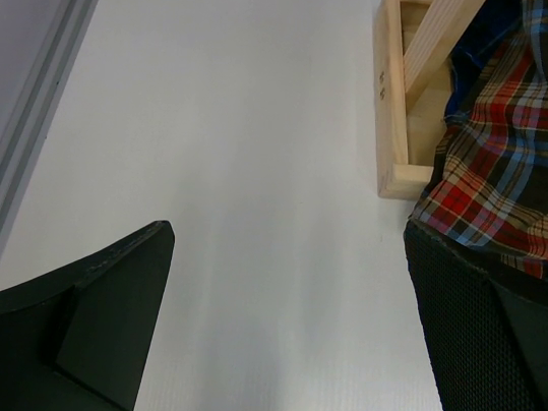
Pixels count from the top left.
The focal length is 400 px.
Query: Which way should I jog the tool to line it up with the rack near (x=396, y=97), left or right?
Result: Right.
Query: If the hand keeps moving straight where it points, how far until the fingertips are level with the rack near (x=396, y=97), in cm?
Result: 23.3 centimeters.
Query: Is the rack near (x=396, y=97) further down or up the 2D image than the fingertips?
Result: Up.
